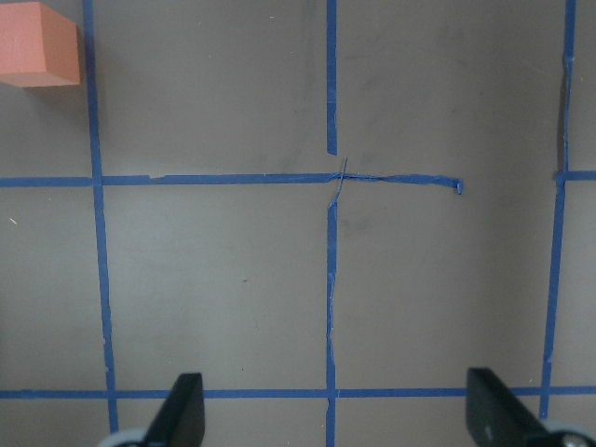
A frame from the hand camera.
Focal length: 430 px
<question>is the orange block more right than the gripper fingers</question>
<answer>No</answer>
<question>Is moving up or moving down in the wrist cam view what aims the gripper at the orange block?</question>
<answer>Up</answer>
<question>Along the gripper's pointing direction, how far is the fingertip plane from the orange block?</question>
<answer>Approx. 23.0 centimetres</answer>
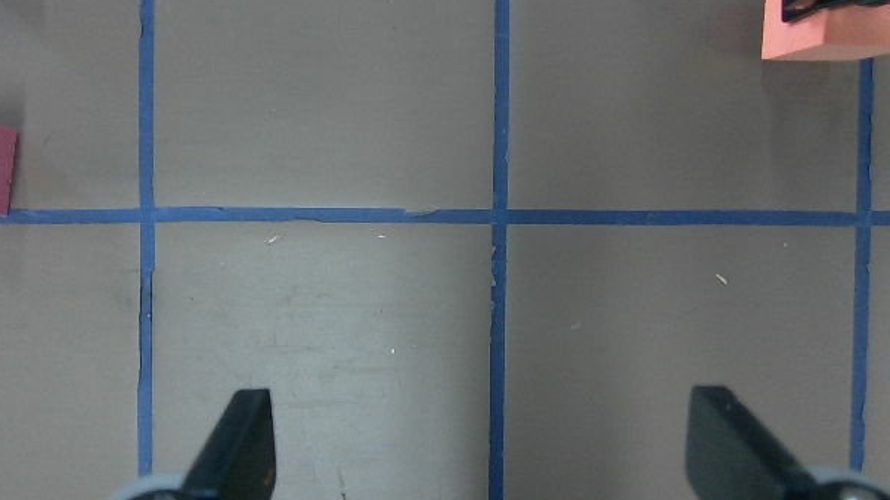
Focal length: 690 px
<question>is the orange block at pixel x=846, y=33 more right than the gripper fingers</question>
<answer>Yes</answer>
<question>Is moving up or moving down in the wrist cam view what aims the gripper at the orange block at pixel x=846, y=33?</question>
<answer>Up</answer>
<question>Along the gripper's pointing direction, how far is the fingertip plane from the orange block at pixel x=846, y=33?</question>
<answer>Approx. 25.7 centimetres</answer>
